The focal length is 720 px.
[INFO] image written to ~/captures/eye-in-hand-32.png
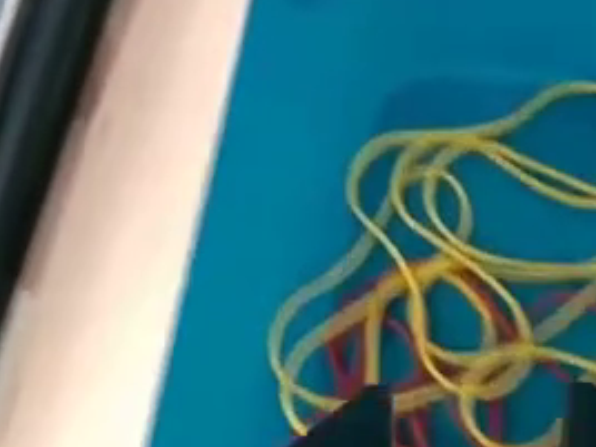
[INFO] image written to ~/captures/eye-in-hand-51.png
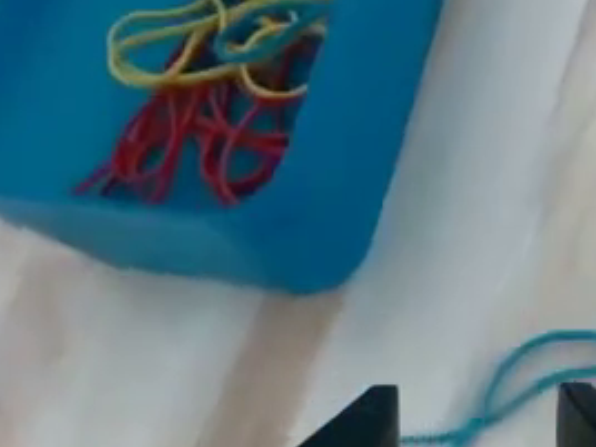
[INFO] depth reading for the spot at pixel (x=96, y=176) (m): 0.278
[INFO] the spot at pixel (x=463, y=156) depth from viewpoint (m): 0.228
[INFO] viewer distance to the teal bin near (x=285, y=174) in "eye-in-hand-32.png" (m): 0.189
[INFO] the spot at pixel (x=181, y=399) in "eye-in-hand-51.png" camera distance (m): 0.231
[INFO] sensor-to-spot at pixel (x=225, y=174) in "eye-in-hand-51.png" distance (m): 0.252
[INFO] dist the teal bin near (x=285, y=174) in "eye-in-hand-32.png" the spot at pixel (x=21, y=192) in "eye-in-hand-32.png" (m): 0.119
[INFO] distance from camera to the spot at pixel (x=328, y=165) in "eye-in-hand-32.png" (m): 0.205
